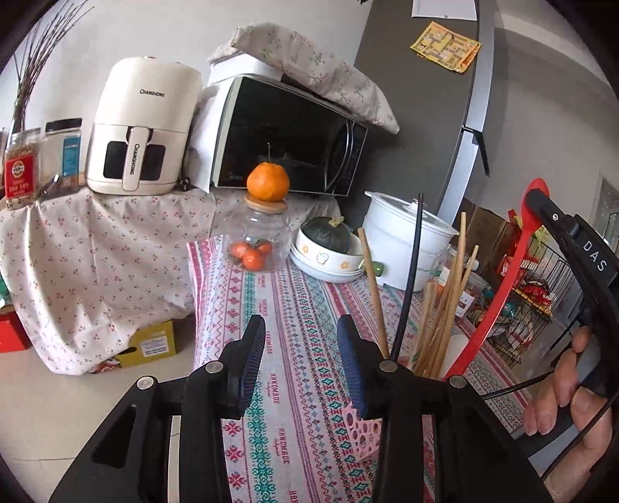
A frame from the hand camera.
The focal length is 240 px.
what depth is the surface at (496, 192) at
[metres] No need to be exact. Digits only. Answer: 1.37
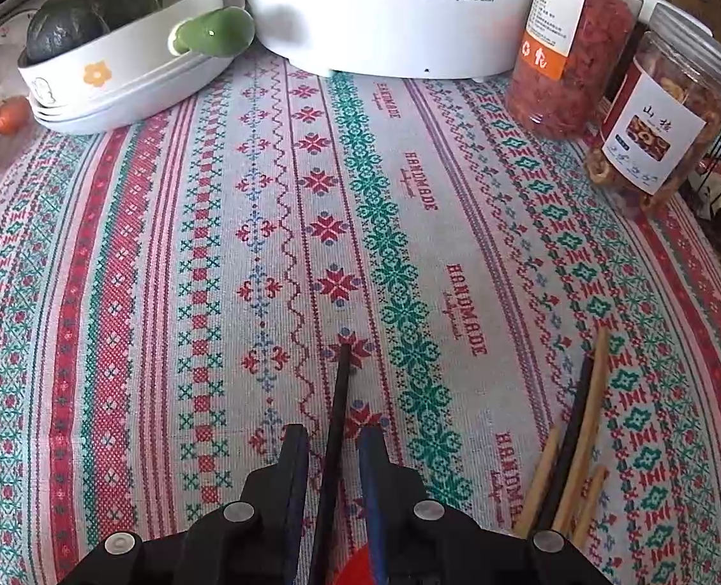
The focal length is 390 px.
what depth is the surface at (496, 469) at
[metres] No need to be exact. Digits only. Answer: 0.12
